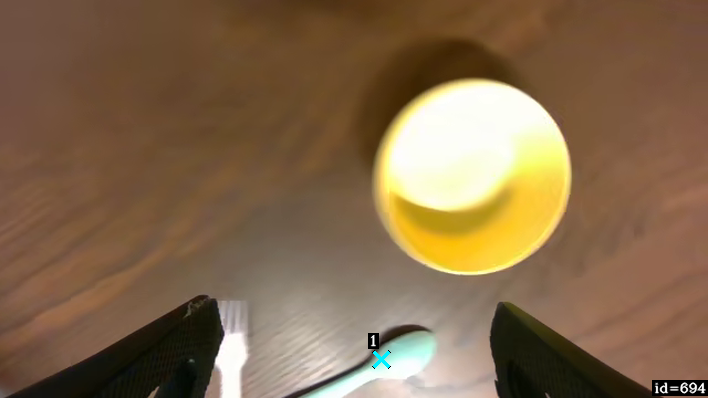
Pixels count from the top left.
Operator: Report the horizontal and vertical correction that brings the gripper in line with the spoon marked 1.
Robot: Right: 0.023 m / down: 0.160 m
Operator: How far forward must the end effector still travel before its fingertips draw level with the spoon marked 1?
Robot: 0.130 m
